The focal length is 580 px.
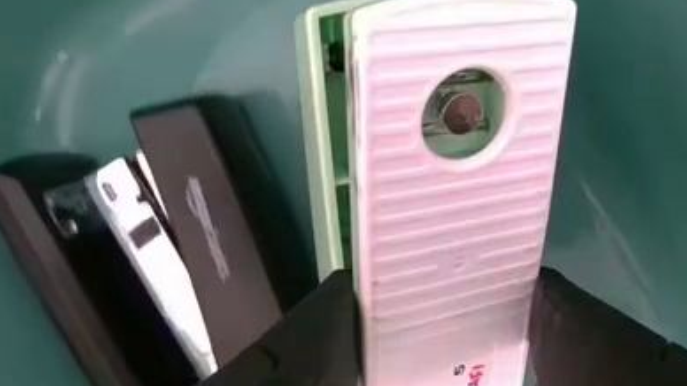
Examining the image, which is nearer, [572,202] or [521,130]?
[521,130]

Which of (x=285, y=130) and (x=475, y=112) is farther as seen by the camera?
(x=285, y=130)

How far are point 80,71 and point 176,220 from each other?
6.2 centimetres

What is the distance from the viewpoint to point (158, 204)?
15.0 centimetres

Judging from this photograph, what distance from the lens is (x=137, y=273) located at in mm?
158

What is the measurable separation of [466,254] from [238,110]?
9.5cm

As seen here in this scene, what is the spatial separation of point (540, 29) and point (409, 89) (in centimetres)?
2.0

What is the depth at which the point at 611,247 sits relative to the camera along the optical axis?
15.3 centimetres

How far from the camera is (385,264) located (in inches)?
3.25

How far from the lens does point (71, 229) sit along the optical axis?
15.5 cm

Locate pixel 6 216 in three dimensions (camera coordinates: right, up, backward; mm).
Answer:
(-85, -6, -150)

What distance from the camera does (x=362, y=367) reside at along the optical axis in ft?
0.312

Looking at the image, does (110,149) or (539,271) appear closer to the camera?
(539,271)

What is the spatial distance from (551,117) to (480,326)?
36 mm

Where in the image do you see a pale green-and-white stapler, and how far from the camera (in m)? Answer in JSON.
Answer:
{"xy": [452, 167], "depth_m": 0.079}

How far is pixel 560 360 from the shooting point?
8.4 centimetres

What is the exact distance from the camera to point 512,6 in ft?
0.234

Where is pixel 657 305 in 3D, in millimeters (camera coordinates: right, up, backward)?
(87, -31, -152)
